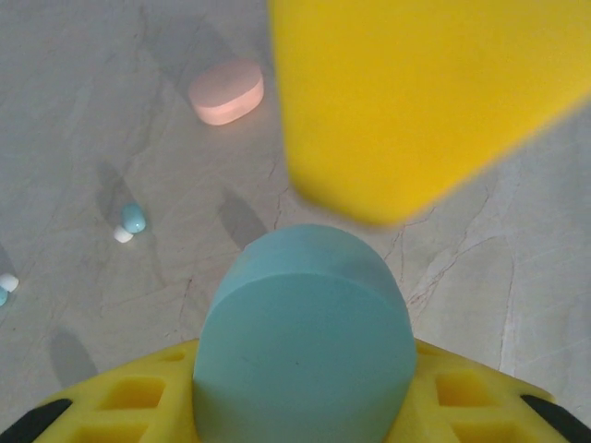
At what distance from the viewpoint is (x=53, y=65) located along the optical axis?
332 mm

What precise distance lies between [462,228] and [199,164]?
0.189 metres

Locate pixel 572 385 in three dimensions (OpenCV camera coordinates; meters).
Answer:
(0.150, 0.086, 0.191)

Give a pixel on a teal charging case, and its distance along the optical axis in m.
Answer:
(305, 355), 0.062 m

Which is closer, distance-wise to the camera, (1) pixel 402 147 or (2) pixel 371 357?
(1) pixel 402 147

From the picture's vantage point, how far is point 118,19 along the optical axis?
35.5cm

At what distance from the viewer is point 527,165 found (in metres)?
0.251

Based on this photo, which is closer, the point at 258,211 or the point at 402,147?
the point at 402,147

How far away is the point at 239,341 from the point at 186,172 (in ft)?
0.737

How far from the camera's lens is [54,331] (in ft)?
0.730

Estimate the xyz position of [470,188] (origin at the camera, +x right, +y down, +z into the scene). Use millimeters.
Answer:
(123, -23, 246)

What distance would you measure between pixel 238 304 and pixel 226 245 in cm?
18.2

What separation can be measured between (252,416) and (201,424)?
0.43 inches

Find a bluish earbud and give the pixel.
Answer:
[133, 219]

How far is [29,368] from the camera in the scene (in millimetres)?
214

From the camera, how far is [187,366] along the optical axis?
7.2 cm

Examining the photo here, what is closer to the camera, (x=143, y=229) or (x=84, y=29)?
(x=143, y=229)

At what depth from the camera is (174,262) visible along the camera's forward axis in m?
0.238

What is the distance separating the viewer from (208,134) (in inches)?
11.14
